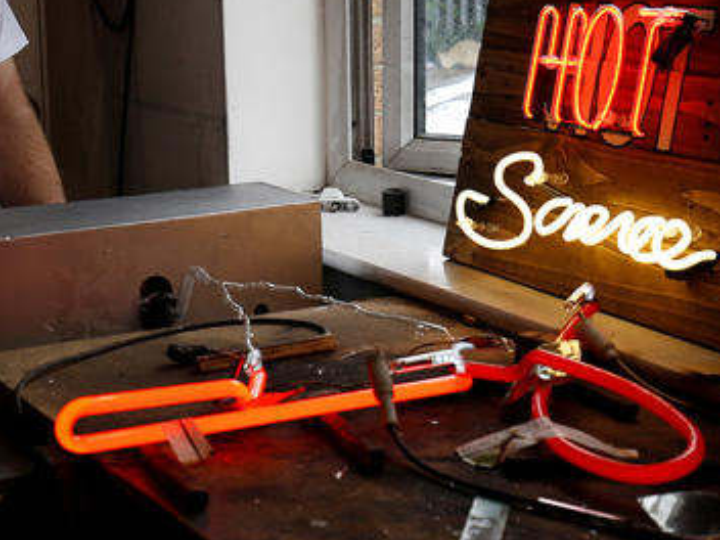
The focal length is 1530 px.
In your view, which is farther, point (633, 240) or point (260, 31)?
point (260, 31)

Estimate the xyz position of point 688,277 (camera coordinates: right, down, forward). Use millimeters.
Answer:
(411, 7, 1998)

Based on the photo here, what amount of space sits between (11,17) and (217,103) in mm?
444

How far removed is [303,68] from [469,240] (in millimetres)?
769

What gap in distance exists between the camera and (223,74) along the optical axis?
2.95 metres

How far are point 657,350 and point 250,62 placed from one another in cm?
127

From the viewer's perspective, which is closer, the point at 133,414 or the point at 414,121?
the point at 133,414

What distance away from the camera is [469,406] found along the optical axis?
186 cm

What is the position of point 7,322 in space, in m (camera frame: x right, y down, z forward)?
(-0.49, 0.07, 2.10)

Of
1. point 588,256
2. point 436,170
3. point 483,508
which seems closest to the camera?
point 483,508

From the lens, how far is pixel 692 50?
6.66ft

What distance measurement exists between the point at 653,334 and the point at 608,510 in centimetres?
54

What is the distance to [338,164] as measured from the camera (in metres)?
3.09

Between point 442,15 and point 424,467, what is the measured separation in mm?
1399

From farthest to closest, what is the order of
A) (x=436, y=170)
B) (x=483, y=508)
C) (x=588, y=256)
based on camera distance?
1. (x=436, y=170)
2. (x=588, y=256)
3. (x=483, y=508)

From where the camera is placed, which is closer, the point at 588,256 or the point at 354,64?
the point at 588,256

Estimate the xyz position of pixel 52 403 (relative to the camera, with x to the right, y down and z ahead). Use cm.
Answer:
(-37, 16, 182)

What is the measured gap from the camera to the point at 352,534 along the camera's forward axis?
1.48 metres

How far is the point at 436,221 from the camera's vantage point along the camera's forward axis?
9.18 feet

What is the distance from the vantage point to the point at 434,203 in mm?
2821

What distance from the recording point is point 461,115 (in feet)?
9.40

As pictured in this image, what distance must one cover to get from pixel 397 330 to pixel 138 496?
0.63 meters

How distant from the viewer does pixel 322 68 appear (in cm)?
306
